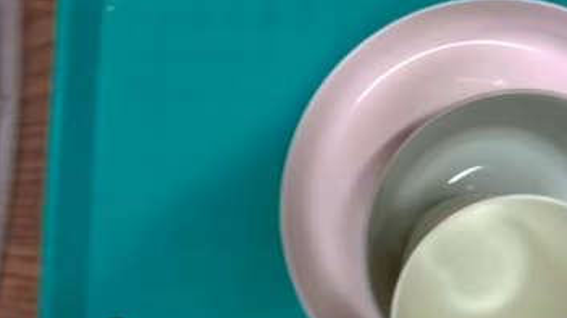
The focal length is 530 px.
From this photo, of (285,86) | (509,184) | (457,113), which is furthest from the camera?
(285,86)

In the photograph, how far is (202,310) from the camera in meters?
0.261

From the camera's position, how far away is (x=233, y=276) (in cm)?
25.8

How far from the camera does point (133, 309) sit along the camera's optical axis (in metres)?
0.268

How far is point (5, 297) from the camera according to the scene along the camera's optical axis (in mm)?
280

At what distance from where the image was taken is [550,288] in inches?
8.38

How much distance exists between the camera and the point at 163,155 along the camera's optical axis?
26.3 cm

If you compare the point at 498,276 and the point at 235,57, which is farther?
the point at 235,57

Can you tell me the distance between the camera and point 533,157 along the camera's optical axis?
0.732ft

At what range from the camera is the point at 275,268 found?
254 millimetres

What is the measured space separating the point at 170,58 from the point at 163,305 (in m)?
0.121

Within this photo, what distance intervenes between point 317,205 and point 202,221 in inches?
2.36

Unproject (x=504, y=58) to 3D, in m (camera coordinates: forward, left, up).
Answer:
(0.224, -0.099, 0.045)

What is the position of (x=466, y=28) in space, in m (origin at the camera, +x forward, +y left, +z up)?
(0.222, -0.080, 0.057)

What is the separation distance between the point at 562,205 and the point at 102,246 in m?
0.213

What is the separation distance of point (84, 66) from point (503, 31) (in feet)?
0.643

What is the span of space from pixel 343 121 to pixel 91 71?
4.97 inches

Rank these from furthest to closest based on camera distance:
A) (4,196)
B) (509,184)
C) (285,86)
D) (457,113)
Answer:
(4,196), (285,86), (509,184), (457,113)

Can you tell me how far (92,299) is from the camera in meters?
0.271

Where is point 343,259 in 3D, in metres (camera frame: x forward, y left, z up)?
(0.240, -0.028, -0.046)

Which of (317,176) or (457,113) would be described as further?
(317,176)

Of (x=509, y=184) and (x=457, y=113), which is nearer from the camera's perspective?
(x=457, y=113)

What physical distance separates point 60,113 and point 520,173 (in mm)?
215
